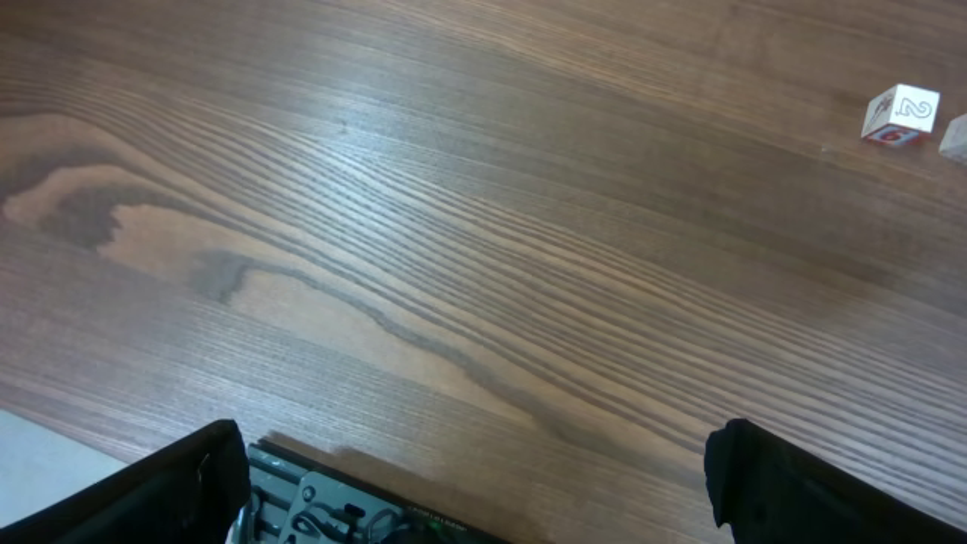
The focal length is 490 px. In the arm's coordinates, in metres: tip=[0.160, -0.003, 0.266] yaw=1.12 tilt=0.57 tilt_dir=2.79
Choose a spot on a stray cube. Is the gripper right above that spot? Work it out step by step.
Stray cube: at (901, 112)
Where the gripper would land: (503, 359)
Error right in the picture ≈ 0.280 m
Error up in the picture ≈ 0.179 m
Picture right, in the arm's axes = (cos(yaw), sin(yaw)) = (cos(1.12), sin(1.12)) = (0.436, 0.900)
Picture up, in the arm's axes = (-sin(yaw), cos(yaw)) = (-0.900, 0.436)
Move = error right · picture right + error up · picture up = 0.280 · (0.436, 0.900) + 0.179 · (-0.900, 0.436) = (-0.039, 0.330) m
New position = tip + move = (0.160, -0.003) + (-0.039, 0.330) = (0.121, 0.327) m
Length of the move = √((-0.039)² + 0.330²) = 0.332 m
Lined up (within 0.02 m)? 0.332 ≥ 0.02, so no
